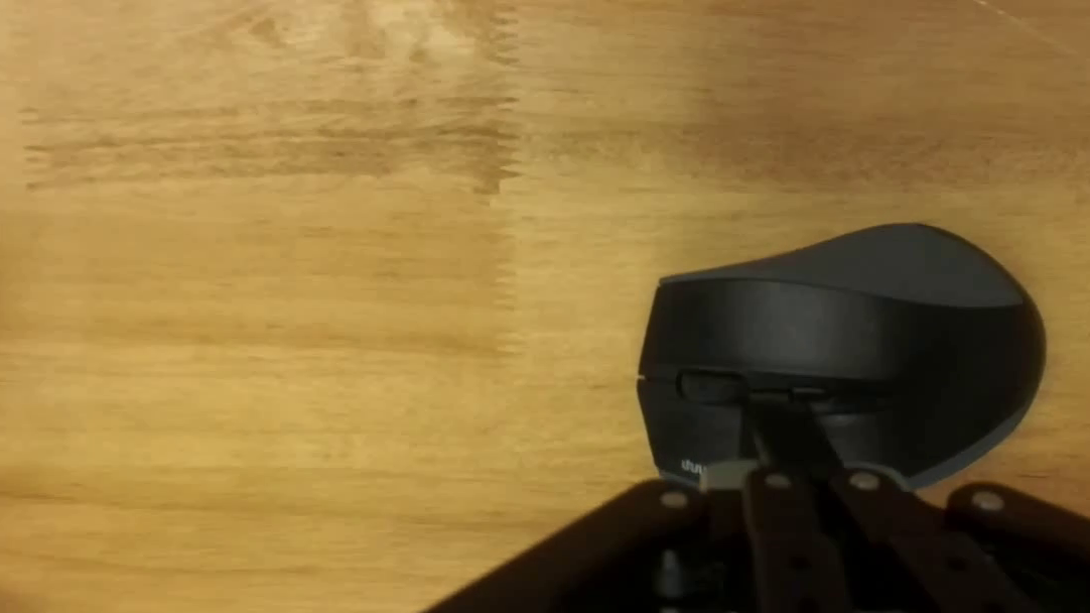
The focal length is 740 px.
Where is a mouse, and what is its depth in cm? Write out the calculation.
Pixel: (878, 326)
Opposite edges: (641, 351), (1045, 358)
Size in the image = sqrt((1045 - 641)^2 + (358 - 351)^2) = 404 px
Real size: about 10.1 cm
Distance from the camera = focal length * real size / size in the image = 740 * 10.1 / 404 = 18.5 cm
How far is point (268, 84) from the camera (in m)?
0.202
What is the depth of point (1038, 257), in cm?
20.0
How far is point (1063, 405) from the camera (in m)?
0.206
